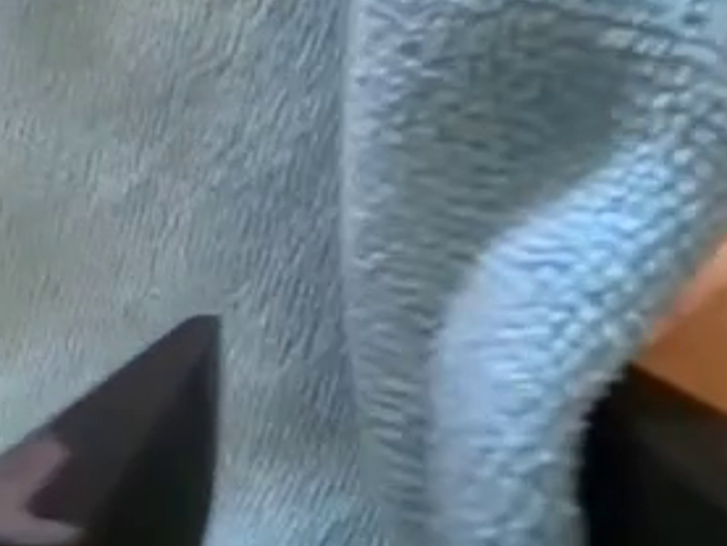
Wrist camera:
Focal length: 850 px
Check if the spot at pixel (292,347) is closer to camera than the spot at pixel (646,206). Return a boolean.
Answer:
False
Check if the spot at pixel (195,418) is closer to camera than the spot at pixel (119,534). Return a boolean.
Answer:
False
Can you measure the spot at pixel (179,471) to the spot at pixel (670,53)? (Unit: centimeters)
Answer:
6.5 cm
Give me the range from the camera to the spot at pixel (670,53). (Unit: centimeters)
Answer:
9.0 cm
the depth at the spot at pixel (179,471)? (Unit: centimeters)
Answer:
8.1 cm
